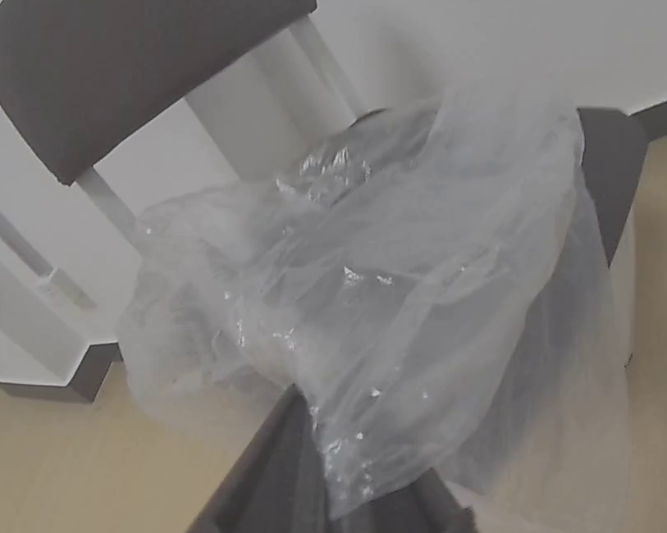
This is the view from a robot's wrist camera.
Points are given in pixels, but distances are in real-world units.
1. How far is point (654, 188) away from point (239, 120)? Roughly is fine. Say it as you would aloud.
eighty-two centimetres
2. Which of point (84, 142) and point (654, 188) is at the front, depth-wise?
point (84, 142)
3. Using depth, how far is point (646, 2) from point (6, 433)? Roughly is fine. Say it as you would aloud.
two hundred ten centimetres
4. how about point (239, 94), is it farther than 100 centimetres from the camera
nope
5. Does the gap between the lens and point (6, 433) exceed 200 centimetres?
nope
